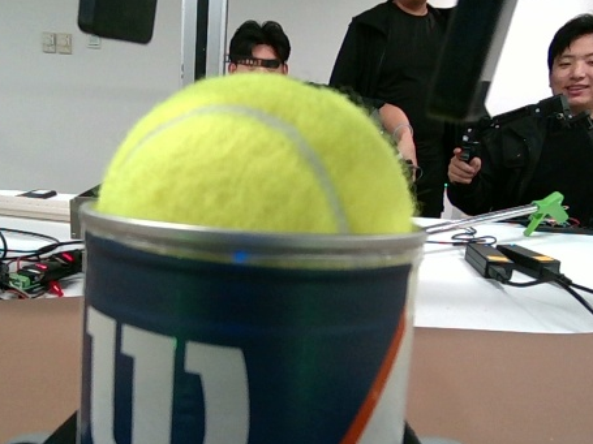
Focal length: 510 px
Q: The yellow-green tennis ball — depth? Measure in cm. Answer in a sentence.
A: From where the picture was taken, the yellow-green tennis ball is about 8.3 centimetres away.
Q: Lateral offset, tool tip to the yellow-green tennis ball? Measure in cm. Answer in a sentence.
A: The left/right gap between the gripper fingers and the yellow-green tennis ball measures 0.9 centimetres to the right.
Q: Do the fingers need to come up or go down in the wrist cam's view to aim at the yellow-green tennis ball? Answer in a sentence.
A: To be aimed dead at the yellow-green tennis ball, I should move in my camera view up.
